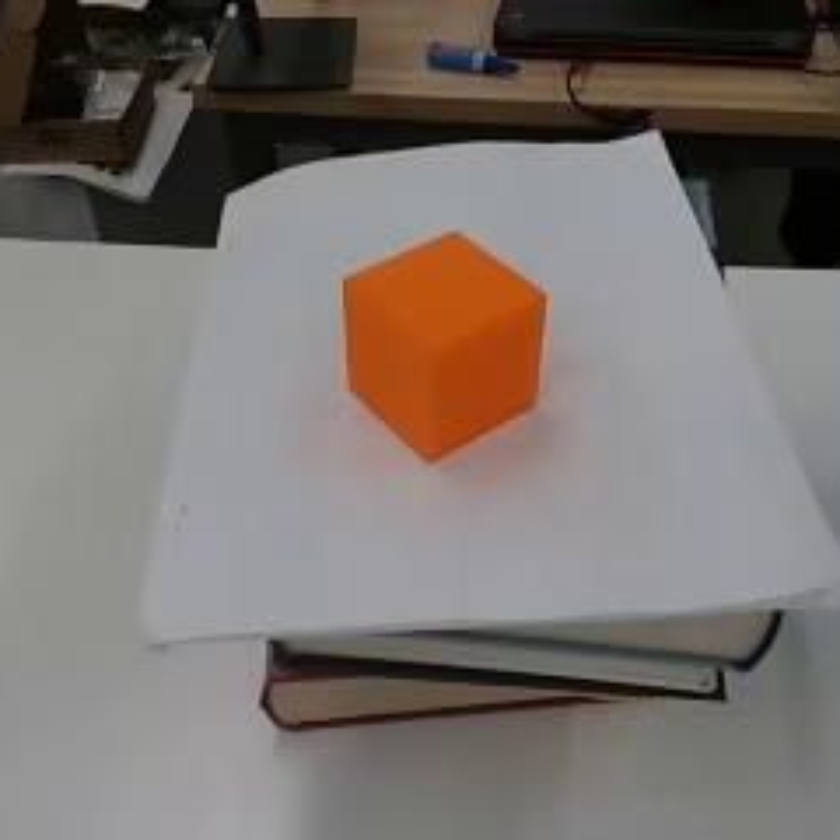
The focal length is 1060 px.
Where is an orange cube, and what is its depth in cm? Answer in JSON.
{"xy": [442, 344], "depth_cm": 33.7}
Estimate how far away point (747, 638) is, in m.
0.362
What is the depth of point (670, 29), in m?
1.181
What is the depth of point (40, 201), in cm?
158.5
